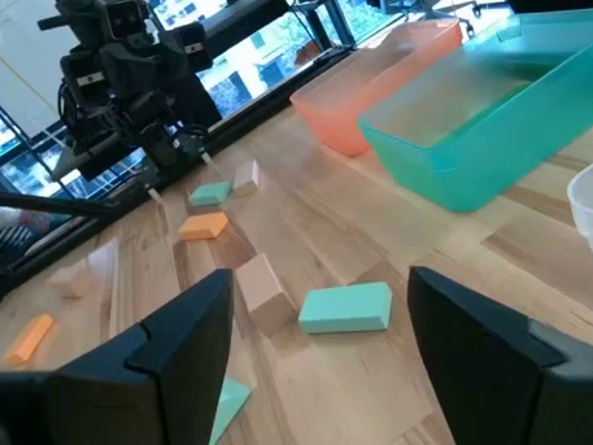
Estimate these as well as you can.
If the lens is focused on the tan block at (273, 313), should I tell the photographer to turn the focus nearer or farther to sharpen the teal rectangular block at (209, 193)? Farther
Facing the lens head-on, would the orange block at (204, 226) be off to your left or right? Right
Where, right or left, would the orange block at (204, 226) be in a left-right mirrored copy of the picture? Right
